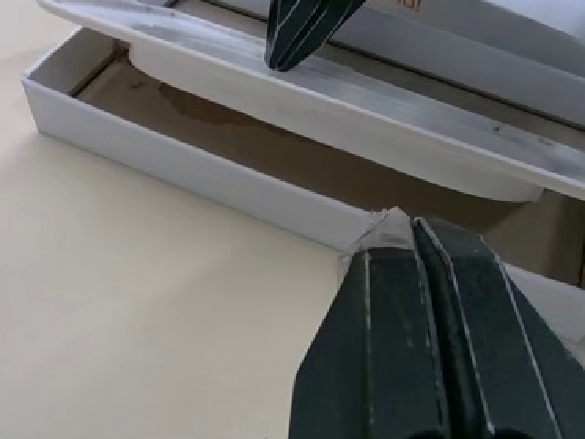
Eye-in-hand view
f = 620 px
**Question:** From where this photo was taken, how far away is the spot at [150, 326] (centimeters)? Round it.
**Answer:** Approx. 16cm.

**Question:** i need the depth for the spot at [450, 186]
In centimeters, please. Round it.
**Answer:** Approx. 17cm.

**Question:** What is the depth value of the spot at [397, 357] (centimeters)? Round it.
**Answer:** Approx. 6cm.

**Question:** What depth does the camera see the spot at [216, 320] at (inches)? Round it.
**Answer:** Approx. 7in.

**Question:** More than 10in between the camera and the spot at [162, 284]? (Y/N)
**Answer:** N.

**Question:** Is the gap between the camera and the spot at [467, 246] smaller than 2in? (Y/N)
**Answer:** N.

